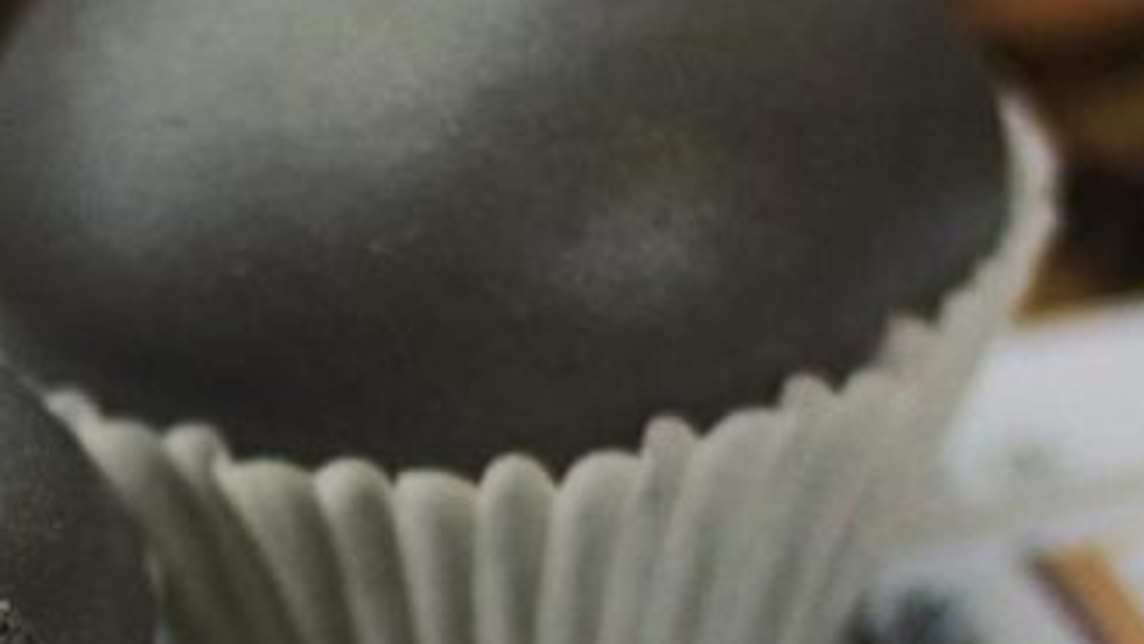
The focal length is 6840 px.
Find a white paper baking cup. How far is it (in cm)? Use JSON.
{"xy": [544, 547], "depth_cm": 37.2}
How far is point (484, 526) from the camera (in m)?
0.370
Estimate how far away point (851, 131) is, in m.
0.371
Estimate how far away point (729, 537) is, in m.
0.376
